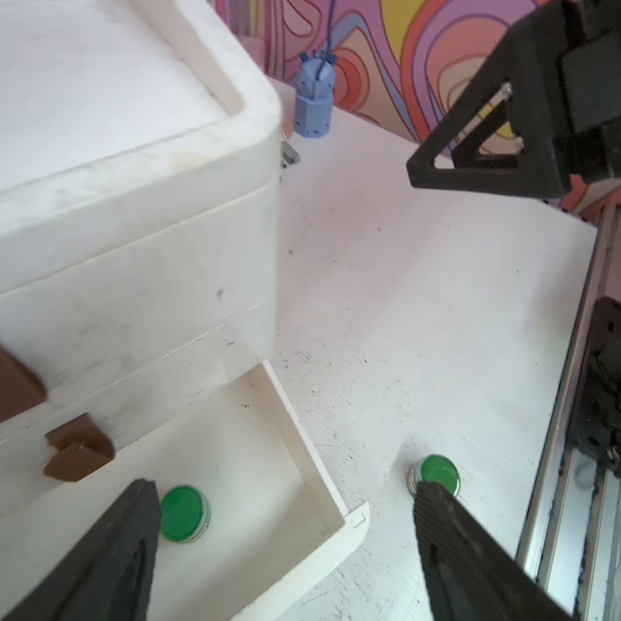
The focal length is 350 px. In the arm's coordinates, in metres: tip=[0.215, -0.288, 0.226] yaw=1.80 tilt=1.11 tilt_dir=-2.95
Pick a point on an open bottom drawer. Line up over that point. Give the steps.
Open bottom drawer: at (304, 447)
Where the gripper would land: (276, 551)
Gap right in the image: about 0.017 m
Gap up in the image: about 0.055 m
Image right, in the arm's axes = (cos(yaw), sin(yaw)) = (cos(1.80), sin(1.80)) = (-0.227, 0.974)
Image up, in the arm's axes = (-sin(yaw), cos(yaw)) = (-0.974, -0.227)
Move = gap right * image right + gap up * image up = 0.017 * (-0.227, 0.974) + 0.055 * (-0.974, -0.227) = (-0.057, 0.004) m
New position = tip + move = (0.215, -0.288) + (-0.057, 0.004) = (0.158, -0.284) m
Distance to move = sqrt((-0.057)^2 + 0.004^2) = 0.057 m
Lined up already (within 0.02 m)? 0.057 >= 0.02, so no
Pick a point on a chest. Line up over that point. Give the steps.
Chest: at (68, 269)
Where the gripper would land: (276, 551)
Gap right in the image: about -0.079 m
Gap up in the image: about 0.064 m
Image right, in the arm's axes = (cos(yaw), sin(yaw)) = (cos(1.80), sin(1.80)) = (-0.227, 0.974)
Image up, in the arm's axes = (-sin(yaw), cos(yaw)) = (-0.974, -0.227)
Move = gap right * image right + gap up * image up = -0.079 * (-0.227, 0.974) + 0.064 * (-0.974, -0.227) = (-0.044, -0.091) m
New position = tip + move = (0.215, -0.288) + (-0.044, -0.091) = (0.171, -0.379) m
Distance to move = sqrt((-0.044)^2 + (-0.091)^2) = 0.101 m
Lined up already (within 0.02 m)? 0.101 >= 0.02, so no
